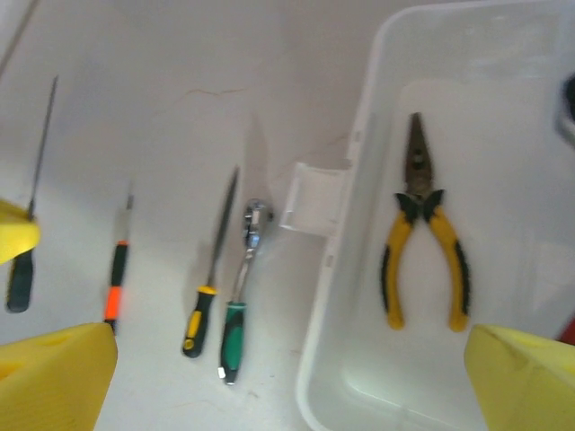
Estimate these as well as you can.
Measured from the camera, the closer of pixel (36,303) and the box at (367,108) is the box at (367,108).
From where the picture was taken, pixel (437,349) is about 0.235 meters away.
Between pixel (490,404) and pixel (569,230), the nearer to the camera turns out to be pixel (490,404).
